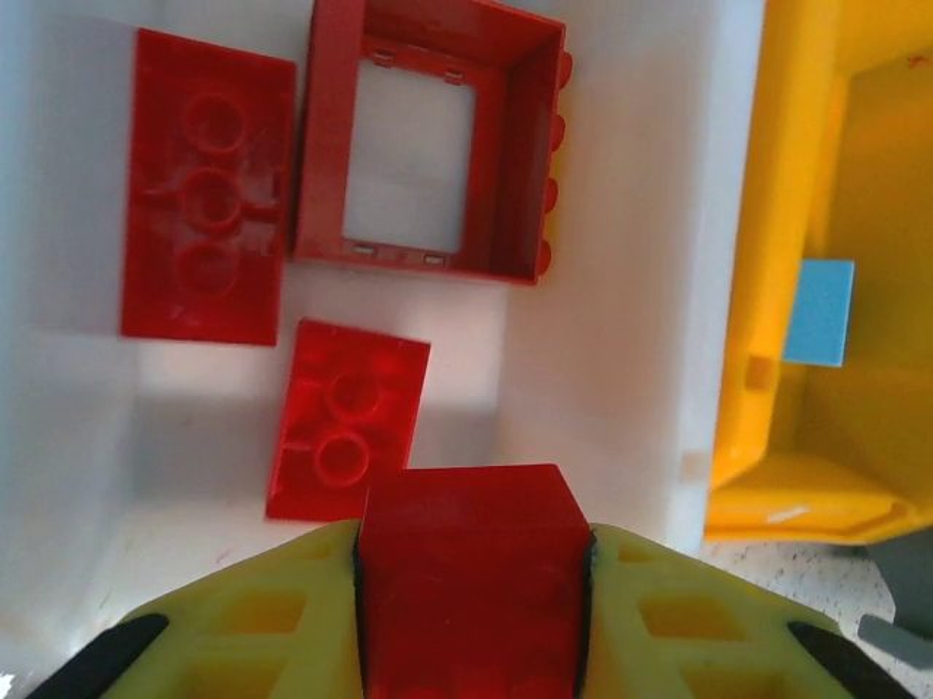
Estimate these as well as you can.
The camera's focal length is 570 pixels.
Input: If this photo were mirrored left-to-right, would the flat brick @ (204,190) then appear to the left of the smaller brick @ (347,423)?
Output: No.
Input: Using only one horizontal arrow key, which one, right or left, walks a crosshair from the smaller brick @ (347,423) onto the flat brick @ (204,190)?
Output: Left.
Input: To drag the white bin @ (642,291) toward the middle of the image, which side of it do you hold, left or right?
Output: Left.
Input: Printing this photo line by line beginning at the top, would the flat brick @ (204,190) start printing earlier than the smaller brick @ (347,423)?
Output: Yes.
